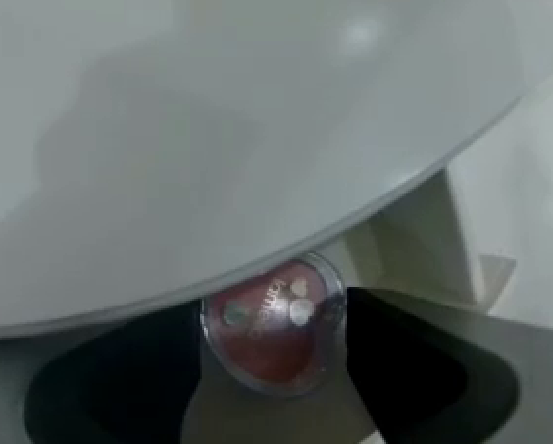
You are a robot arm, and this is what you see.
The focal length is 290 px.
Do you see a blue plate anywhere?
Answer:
Nope
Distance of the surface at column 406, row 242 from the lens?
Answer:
118 mm
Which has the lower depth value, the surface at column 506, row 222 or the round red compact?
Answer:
The round red compact
